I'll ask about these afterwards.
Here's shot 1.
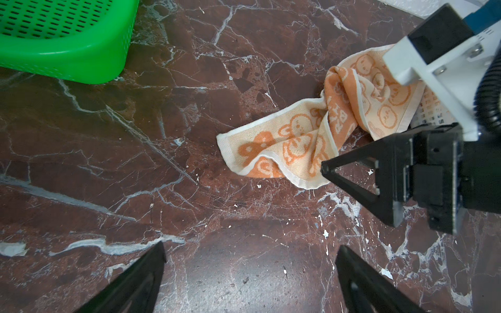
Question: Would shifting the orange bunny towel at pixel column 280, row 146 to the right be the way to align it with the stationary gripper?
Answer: Nope.

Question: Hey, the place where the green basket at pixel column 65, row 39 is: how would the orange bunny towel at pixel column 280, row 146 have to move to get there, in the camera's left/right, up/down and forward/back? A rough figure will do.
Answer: Left 18 cm, up 7 cm, back 13 cm.

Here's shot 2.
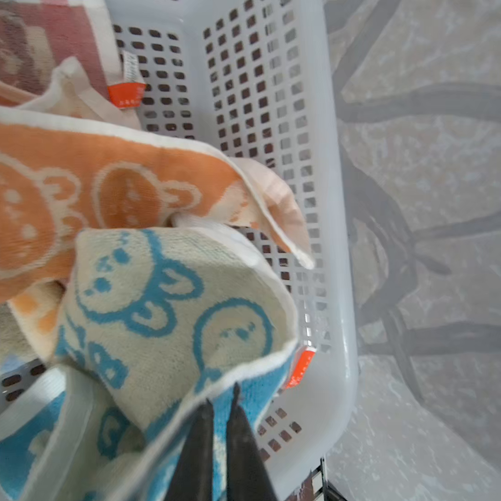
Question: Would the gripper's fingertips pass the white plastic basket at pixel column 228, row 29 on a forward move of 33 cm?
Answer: Yep.

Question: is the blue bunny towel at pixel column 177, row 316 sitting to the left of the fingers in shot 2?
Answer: Yep.

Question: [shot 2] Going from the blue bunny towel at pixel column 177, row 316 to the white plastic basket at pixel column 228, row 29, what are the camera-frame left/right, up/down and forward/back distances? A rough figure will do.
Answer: Right 3 cm, up 18 cm, forward 11 cm.

